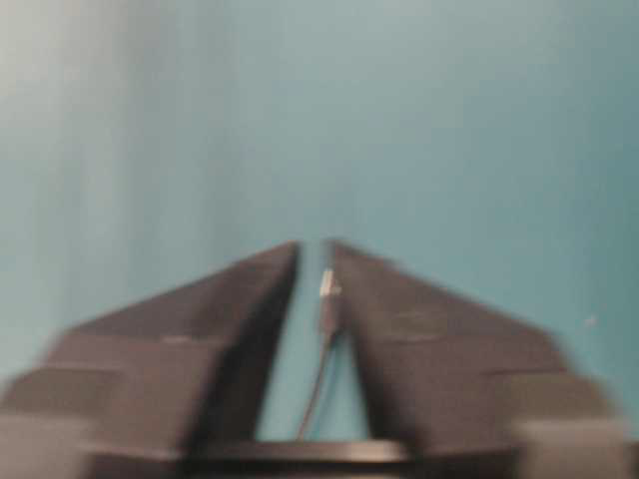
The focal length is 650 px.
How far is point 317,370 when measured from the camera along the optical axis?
0.31 m

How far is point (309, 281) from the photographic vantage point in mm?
314

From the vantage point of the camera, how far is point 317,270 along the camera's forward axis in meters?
0.32

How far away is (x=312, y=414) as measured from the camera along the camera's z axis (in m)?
0.30

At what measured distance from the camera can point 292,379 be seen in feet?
1.00

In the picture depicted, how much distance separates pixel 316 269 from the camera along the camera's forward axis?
0.32 m

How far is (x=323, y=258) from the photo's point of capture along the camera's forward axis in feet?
1.03

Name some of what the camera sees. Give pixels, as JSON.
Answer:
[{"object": "USB", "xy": [326, 289]}]
